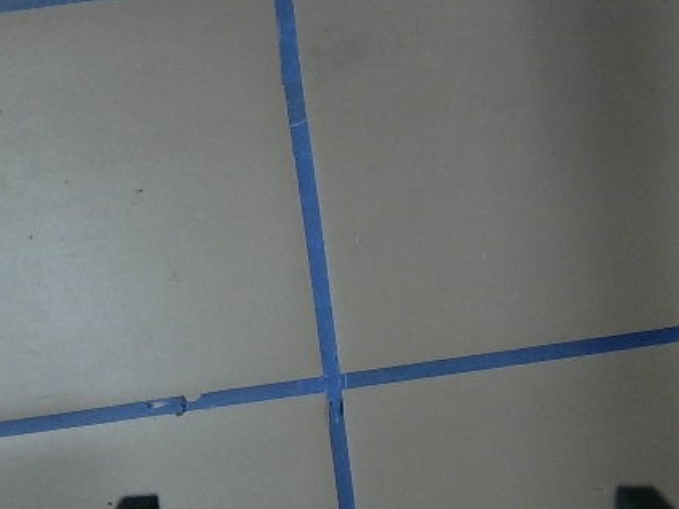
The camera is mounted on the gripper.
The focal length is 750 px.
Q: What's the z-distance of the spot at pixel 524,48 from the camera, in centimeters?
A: 41.5 centimeters
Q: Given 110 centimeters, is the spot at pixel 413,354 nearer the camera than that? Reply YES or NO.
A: YES
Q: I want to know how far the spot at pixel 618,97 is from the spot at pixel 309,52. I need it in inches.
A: 7.0 inches
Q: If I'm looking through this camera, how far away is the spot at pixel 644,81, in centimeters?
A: 42.3 centimeters
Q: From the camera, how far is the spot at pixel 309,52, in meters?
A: 0.409 meters
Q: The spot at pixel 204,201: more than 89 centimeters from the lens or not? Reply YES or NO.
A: NO
